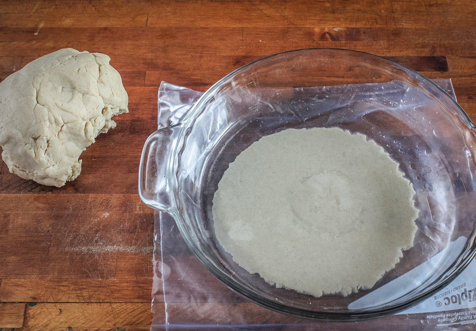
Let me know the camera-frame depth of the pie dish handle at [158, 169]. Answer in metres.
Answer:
0.561
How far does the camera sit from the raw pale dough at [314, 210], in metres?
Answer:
0.586
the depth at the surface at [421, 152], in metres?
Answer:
0.635
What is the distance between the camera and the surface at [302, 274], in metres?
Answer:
0.556
